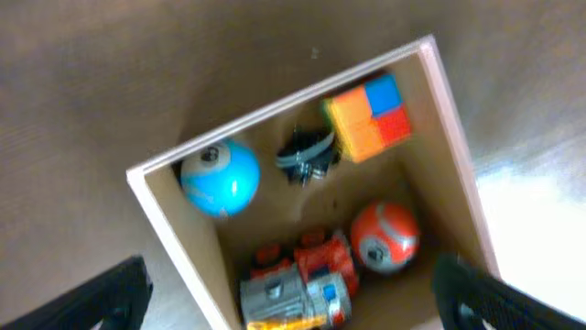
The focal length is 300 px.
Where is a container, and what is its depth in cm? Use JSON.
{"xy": [417, 175], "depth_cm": 25.6}
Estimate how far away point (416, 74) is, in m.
0.19
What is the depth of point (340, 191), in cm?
28.4
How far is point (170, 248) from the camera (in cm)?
17.5
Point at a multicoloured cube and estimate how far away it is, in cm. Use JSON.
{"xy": [364, 111], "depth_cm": 22.4}
